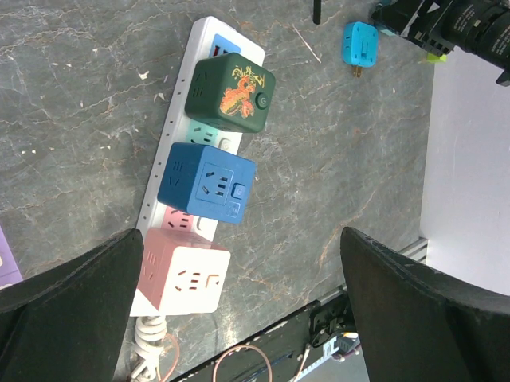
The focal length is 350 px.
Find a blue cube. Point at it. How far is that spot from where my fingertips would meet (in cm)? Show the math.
Where the fingertips would meet: pixel (240, 235), depth ≈ 14.9 cm
Blue cube: pixel (207, 178), depth ≈ 28.6 cm
Ahead = object depth − fingertip depth = 28.6 − 14.9 = 13.7 cm
Right of the fingertips ≈ -2.9 cm
Down from the fingertips ≈ -3.0 cm
Straight-line distance = √(ahead² + right² + down²) = √(13.7² + (-2.9)² + (-3.0)²) = 14.3 cm
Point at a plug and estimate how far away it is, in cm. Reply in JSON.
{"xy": [359, 37], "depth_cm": 48.7}
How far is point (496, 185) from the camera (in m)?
0.667
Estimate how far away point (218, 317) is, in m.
0.442
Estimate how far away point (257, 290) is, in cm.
47.7
